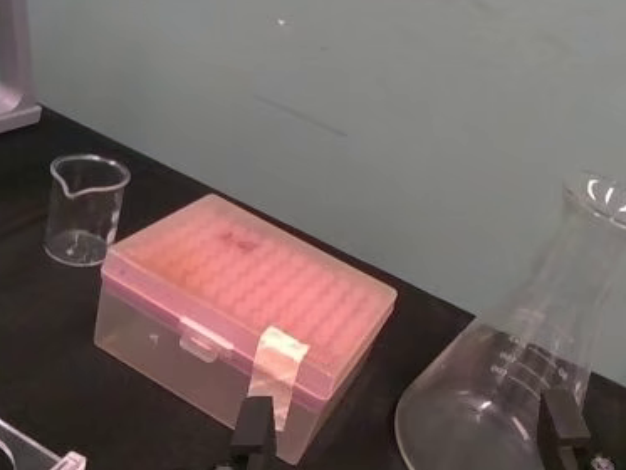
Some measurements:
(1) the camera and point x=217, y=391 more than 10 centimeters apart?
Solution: yes
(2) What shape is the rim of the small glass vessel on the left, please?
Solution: The rim is round with a small pouring spout.
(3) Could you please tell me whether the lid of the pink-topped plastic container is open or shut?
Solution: The lid of the pink-topped container is shut.
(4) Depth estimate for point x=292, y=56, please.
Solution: 69.4 centimeters
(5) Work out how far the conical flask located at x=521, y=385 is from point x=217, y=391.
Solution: 13.0 centimeters
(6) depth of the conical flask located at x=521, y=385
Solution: 28.0 centimeters
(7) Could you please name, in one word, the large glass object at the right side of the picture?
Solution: Flask
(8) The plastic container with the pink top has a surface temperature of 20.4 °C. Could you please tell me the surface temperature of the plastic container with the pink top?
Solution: 20.4 °C
